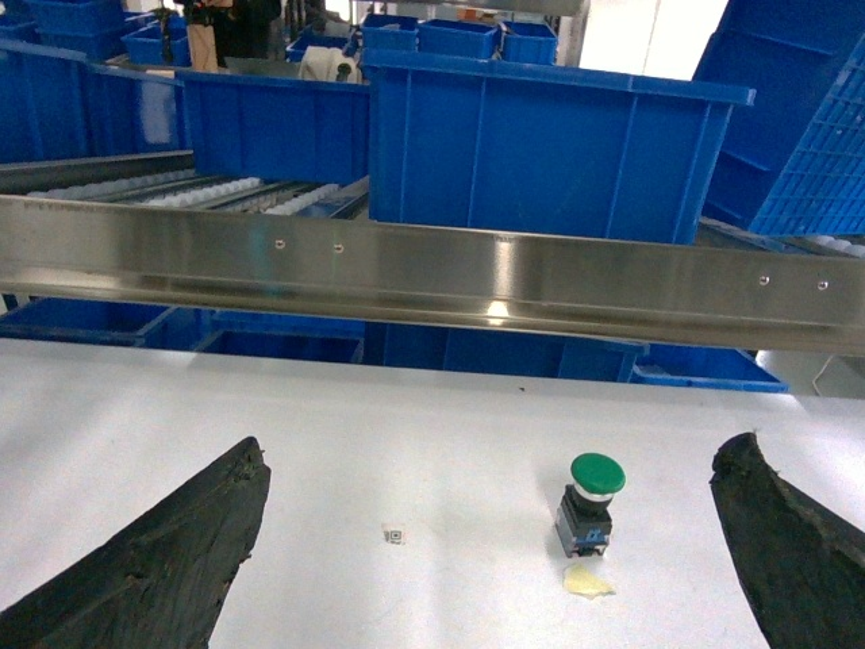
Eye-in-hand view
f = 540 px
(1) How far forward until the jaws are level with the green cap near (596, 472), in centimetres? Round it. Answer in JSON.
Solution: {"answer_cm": 21}
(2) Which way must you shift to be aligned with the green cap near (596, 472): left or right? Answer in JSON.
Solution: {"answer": "right"}
